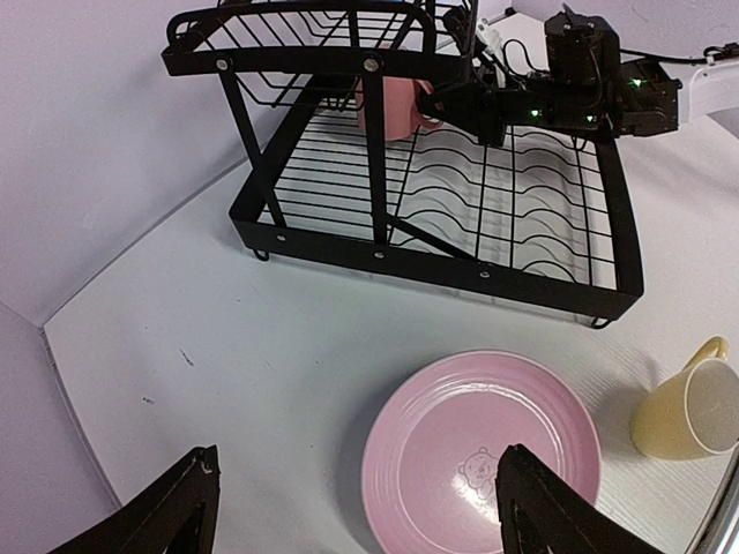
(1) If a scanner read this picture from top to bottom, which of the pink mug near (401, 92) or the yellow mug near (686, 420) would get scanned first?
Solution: the pink mug
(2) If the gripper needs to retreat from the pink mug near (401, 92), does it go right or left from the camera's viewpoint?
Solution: left
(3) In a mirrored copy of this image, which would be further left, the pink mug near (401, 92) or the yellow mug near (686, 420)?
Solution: the yellow mug
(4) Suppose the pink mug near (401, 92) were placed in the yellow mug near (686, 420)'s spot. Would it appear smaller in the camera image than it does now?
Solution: no
